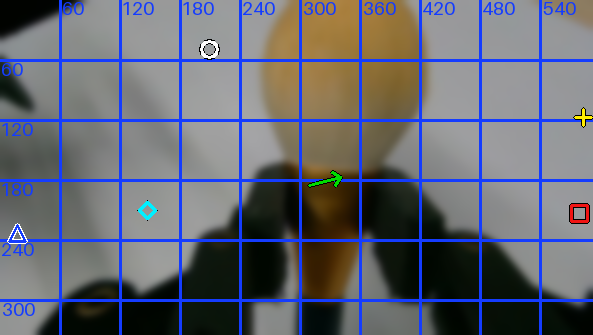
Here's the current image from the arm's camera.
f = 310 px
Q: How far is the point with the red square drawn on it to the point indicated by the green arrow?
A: The distance is about 187mm.
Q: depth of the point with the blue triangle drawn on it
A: Roughly 220mm.
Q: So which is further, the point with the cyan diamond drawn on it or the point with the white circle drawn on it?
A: The point with the white circle drawn on it, I'd say.
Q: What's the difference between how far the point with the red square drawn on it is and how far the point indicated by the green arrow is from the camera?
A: Approximately 103mm.
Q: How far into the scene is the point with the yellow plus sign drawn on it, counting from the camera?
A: It's 209mm away.
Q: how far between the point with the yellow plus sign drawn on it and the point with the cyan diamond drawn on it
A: Around 304mm, point to point.
